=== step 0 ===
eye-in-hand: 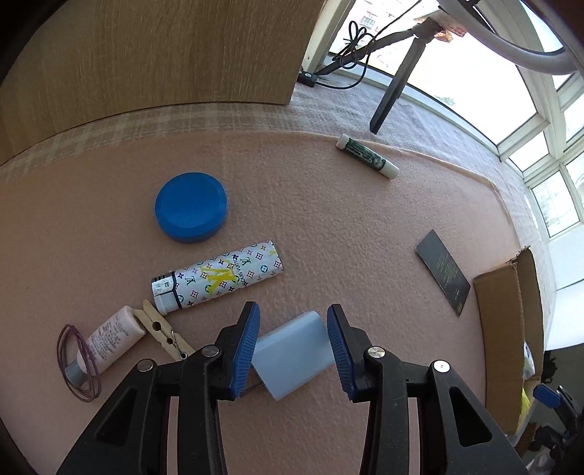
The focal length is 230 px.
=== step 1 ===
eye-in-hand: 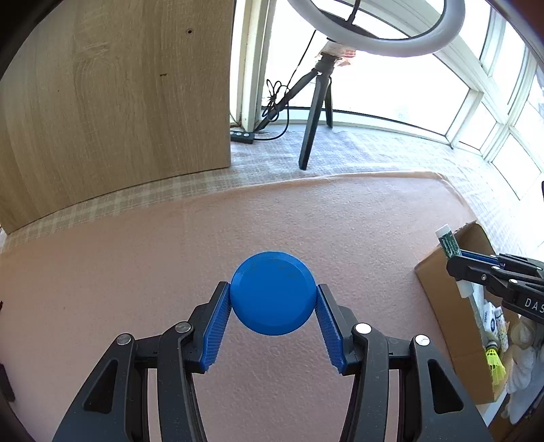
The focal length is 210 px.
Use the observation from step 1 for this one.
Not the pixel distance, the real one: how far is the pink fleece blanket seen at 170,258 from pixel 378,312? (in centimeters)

21.6

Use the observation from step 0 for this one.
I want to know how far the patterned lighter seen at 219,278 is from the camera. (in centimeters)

12.5

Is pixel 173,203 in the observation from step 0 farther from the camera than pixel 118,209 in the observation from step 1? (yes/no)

No.

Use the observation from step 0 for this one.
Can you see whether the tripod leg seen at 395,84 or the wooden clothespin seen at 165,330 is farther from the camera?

tripod leg

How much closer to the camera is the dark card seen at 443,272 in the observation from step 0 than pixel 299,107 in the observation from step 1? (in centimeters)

20.8

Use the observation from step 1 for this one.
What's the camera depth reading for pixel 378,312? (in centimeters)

18.3

